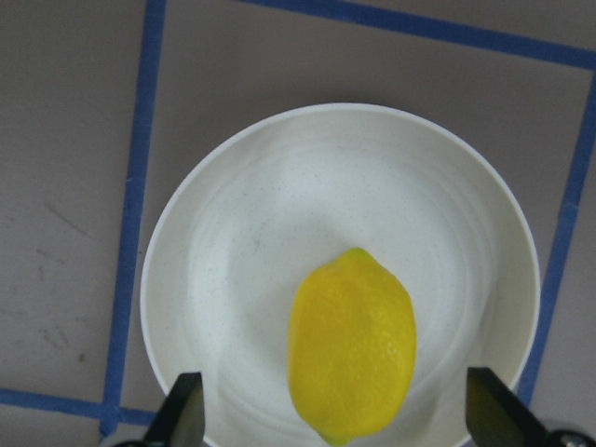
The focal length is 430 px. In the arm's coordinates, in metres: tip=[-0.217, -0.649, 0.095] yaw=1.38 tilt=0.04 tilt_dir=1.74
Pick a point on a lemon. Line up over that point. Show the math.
Lemon: pixel (351, 344)
Going straight down, the gripper lands at: (325, 352)
Offset right in the picture ~ 0.011 m
Offset up in the picture ~ 0.004 m
Picture right, in the arm's axes = (cos(yaw), sin(yaw)) = (cos(1.38), sin(1.38)) = (0.190, 0.982)
Picture up, in the arm's axes = (-sin(yaw), cos(yaw)) = (-0.982, 0.190)
Move = offset right * picture right + offset up * picture up = 0.011 * (0.190, 0.982) + 0.004 * (-0.982, 0.190) = (-0.002, 0.012) m
New position = tip + move = (-0.217, -0.649) + (-0.002, 0.012) = (-0.219, -0.637) m
Distance to move = sqrt((-0.002)**2 + 0.012**2) = 0.012 m
Lined up to begin with (within 0.02 m)? 0.012 < 0.02, so yes
